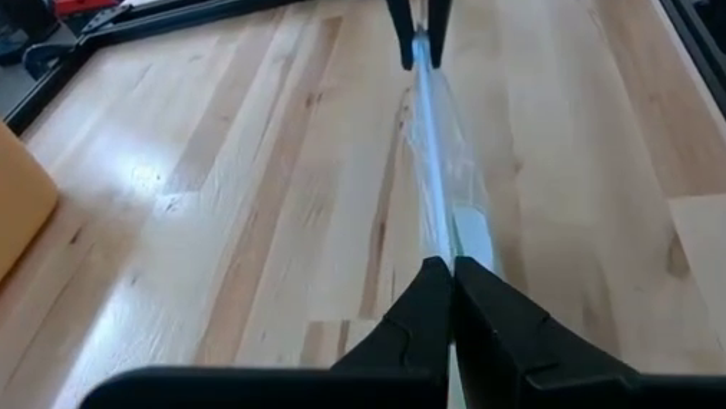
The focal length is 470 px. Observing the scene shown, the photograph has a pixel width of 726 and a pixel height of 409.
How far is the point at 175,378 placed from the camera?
0.035m

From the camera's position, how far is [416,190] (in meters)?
0.344

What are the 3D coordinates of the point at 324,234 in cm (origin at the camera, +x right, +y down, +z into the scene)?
(-2.7, 2.2, 34.4)

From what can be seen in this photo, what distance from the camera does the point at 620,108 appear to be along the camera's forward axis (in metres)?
0.330

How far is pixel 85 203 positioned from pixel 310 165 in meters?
0.233

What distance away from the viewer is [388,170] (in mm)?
367

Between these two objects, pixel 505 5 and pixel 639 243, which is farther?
pixel 505 5

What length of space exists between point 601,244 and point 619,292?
0.106 feet

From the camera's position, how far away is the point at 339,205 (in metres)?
0.357

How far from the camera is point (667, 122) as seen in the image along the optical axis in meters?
0.307

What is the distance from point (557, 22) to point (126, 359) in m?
0.452

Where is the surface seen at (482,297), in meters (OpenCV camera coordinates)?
(0.021, 0.016, 0.081)

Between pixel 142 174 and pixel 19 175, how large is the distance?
97 millimetres

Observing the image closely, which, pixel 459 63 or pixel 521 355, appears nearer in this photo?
pixel 521 355

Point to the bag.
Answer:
(441,184)

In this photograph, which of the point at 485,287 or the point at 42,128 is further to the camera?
the point at 42,128

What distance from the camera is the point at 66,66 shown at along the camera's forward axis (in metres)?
0.681

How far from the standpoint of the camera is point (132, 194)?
1.478 feet
